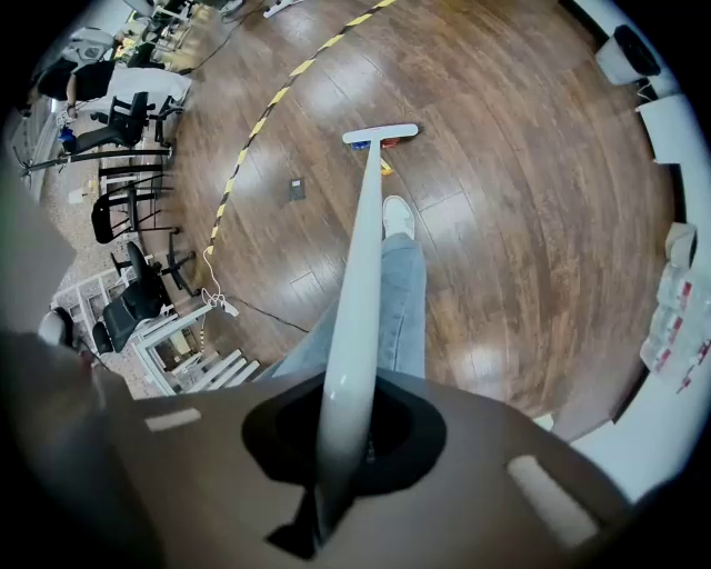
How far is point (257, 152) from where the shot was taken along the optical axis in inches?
24.56

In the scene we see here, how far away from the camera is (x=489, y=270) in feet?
1.633

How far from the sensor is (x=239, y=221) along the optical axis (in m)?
0.804

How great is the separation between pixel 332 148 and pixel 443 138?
38.9 cm

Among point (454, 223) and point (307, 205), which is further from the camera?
point (307, 205)

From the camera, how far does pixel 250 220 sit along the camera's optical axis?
2.540 ft

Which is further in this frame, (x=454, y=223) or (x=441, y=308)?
(x=441, y=308)

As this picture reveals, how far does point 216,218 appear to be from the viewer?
0.868 meters

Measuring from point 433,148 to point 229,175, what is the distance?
100.7cm

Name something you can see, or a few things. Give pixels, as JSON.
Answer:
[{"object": "long pale broom handle", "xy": [362, 278]}]

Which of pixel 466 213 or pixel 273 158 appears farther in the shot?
pixel 273 158

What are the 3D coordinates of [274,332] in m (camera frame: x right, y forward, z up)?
(-0.514, 1.037, -0.348)

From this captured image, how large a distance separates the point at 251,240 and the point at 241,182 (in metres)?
0.316

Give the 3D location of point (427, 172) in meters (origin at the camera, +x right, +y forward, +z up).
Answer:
(0.245, 0.463, 0.352)

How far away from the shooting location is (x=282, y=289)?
86.1cm

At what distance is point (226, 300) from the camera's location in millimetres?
1135

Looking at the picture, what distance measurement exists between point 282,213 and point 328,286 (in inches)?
15.35

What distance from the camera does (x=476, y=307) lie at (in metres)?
0.557
